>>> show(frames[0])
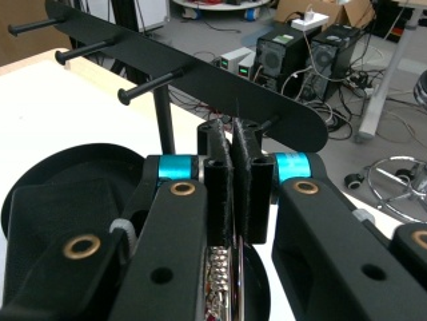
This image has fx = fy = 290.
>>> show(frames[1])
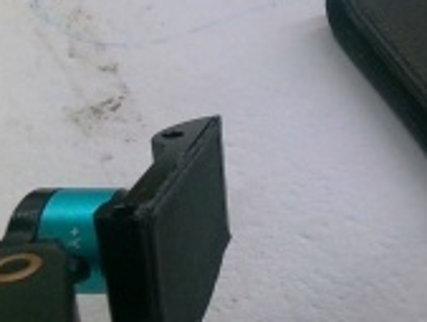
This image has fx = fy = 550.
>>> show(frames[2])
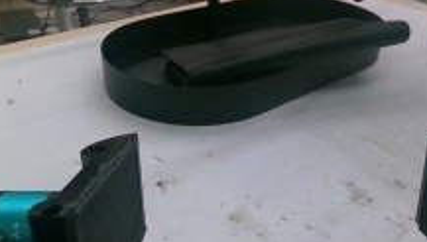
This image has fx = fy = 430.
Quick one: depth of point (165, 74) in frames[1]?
18.0 cm
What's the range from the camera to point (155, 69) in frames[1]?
18.2 cm
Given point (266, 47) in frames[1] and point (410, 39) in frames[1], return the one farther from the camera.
point (266, 47) in frames[1]
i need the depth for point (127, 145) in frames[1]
16.3 cm
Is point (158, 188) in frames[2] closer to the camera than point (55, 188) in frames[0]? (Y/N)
Y
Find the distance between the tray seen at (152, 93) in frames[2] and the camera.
30.1 cm
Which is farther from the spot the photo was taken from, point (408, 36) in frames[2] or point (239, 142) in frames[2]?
point (408, 36) in frames[2]
